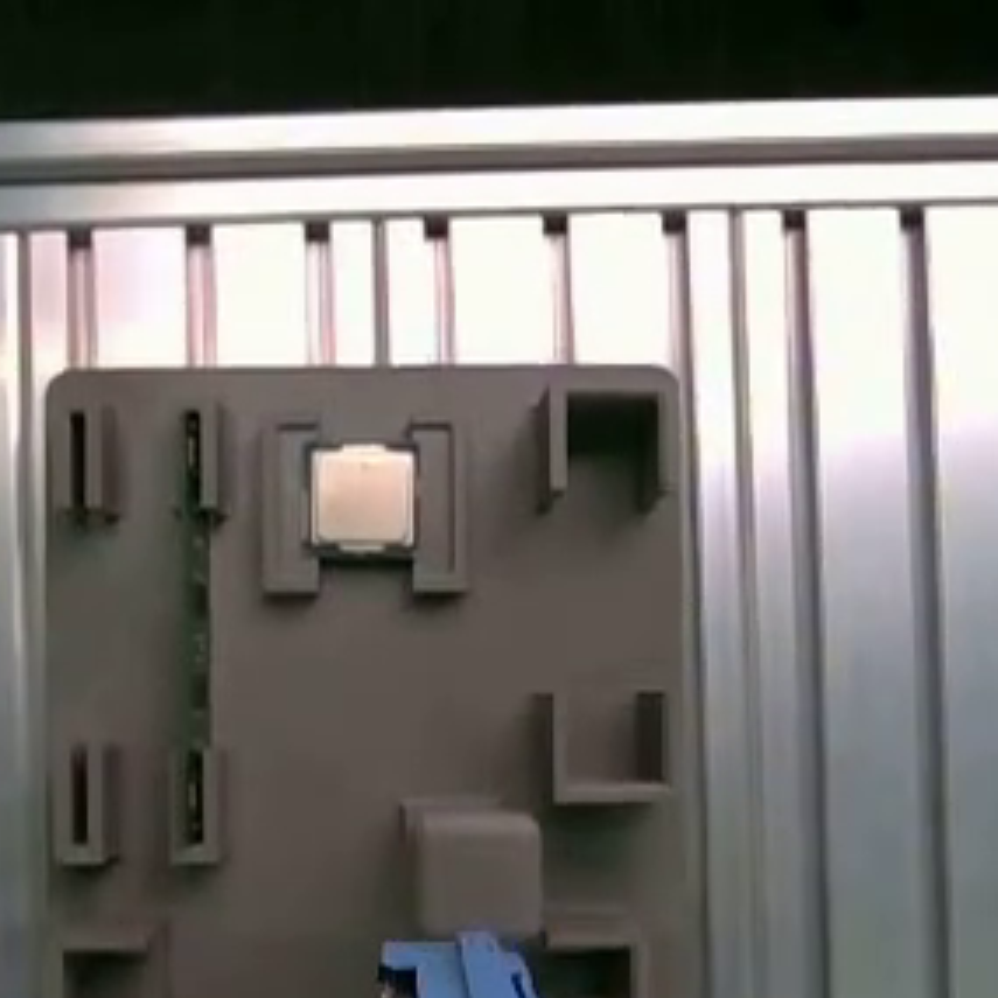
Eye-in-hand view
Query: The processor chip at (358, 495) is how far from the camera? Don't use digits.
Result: Four hundred thirty-seven millimetres
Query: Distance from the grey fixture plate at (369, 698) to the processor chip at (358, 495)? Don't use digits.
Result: Sixty-five millimetres
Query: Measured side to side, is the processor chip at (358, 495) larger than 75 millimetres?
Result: No
